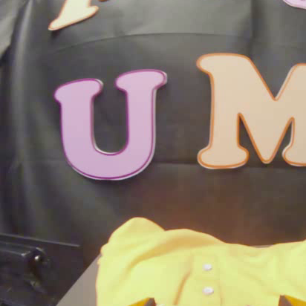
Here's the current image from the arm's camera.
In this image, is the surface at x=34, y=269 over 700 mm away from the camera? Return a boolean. False
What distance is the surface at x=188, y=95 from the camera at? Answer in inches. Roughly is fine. 21 in.
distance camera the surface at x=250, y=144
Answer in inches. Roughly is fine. 20 in.
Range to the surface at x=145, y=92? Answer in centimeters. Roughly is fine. 56 cm.
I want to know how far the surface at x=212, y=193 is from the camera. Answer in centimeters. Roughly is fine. 54 cm.
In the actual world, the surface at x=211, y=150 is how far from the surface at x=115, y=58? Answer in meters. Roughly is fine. 0.37 m.
